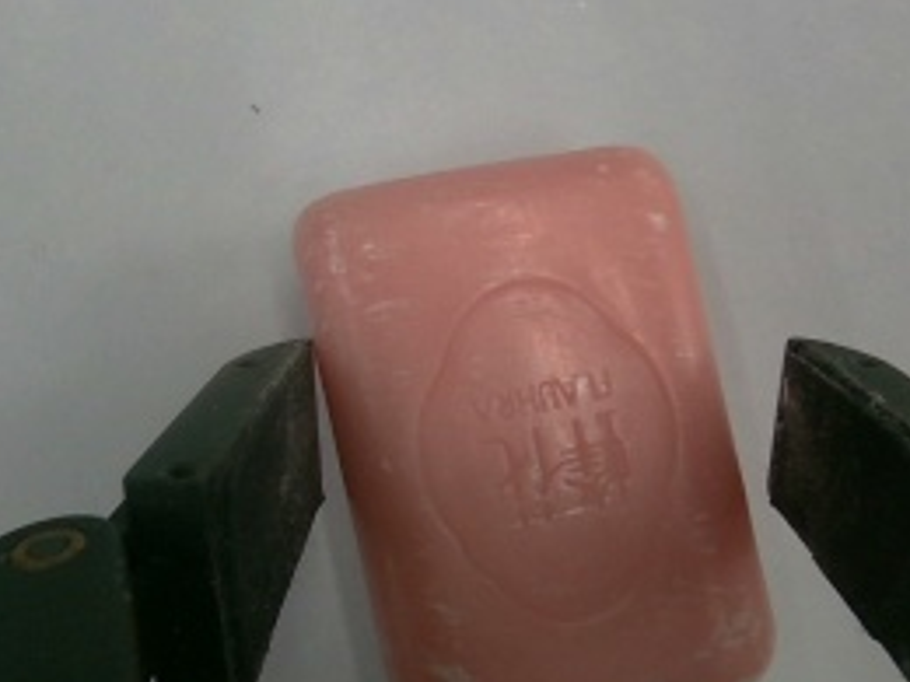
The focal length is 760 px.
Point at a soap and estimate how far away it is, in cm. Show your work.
Location: (519, 368)
Opposite edges: (346, 492), (722, 409)
Apparent size = sqrt((722 - 346)^2 + (492 - 409)^2) = 385 px
True size: about 4.8 cm
Depth = focal length * true size / apparent size = 760 * 4.8 / 385 = 9.5 cm
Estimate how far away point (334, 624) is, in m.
0.116
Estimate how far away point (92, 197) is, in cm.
11.6
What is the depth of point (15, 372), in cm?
11.3
